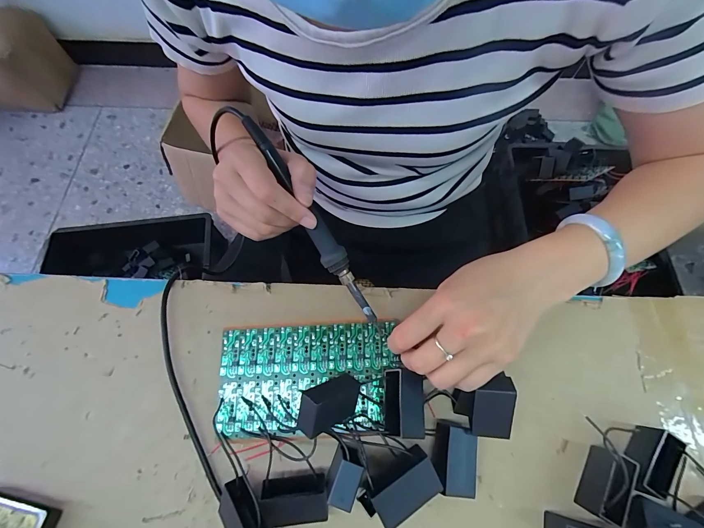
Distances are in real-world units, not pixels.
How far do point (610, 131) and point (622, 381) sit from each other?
143.8cm

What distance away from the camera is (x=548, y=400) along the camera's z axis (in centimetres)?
28.1

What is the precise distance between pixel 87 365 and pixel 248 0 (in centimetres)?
33.1

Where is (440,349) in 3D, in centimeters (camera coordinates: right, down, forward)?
(6.3, 6.1, 22.5)

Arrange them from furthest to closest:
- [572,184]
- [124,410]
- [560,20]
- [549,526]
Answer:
[572,184] > [124,410] > [549,526] > [560,20]

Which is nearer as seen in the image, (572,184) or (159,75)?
(572,184)

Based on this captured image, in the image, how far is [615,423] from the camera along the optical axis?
27.6cm

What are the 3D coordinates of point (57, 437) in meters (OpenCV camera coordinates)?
(-0.249, 0.147, 0.268)

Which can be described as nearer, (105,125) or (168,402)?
(168,402)

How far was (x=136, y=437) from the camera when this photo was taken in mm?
271

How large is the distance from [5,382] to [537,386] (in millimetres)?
474

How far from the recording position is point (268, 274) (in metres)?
0.469

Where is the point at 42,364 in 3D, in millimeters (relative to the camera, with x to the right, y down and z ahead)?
(-285, 92, 291)

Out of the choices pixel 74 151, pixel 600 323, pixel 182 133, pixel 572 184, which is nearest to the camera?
pixel 600 323

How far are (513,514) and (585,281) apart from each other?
19.3 cm

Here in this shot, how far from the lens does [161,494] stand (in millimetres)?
256

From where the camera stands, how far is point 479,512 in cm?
25.3

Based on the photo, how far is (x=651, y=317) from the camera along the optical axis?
0.302 meters

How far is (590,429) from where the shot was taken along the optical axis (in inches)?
10.63

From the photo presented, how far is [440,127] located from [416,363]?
0.188 meters

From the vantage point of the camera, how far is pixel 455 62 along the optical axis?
0.723ft

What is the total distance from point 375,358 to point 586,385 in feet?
0.638

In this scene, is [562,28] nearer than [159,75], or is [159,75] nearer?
[562,28]
